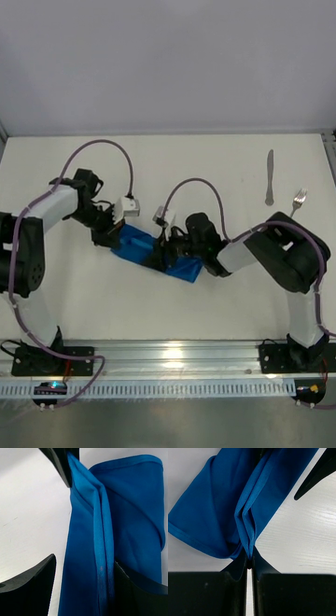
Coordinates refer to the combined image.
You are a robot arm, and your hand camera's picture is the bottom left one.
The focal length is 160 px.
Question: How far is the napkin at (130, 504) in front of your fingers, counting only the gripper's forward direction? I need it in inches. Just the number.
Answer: 1.8

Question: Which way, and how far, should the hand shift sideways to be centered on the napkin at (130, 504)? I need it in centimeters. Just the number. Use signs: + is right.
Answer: 5.1

